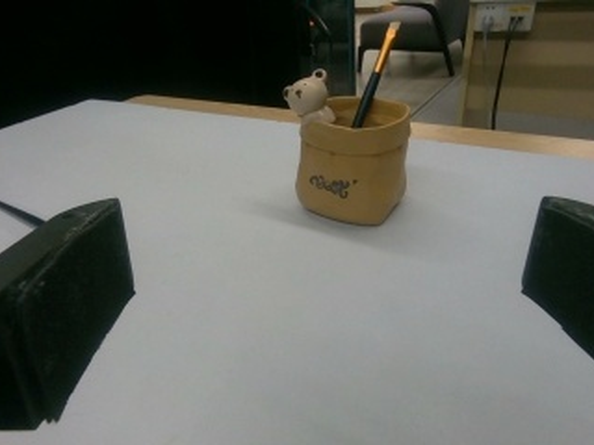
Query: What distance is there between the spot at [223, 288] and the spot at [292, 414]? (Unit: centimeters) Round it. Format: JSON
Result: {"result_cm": 10}
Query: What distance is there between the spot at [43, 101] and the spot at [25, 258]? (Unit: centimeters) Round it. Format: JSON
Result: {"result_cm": 148}
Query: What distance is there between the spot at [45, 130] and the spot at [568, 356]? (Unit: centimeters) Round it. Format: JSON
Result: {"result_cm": 66}
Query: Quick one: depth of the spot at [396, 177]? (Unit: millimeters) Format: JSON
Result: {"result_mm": 289}
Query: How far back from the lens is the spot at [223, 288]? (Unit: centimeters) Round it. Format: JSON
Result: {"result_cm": 26}
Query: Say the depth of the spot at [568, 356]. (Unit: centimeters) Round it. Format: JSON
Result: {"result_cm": 19}
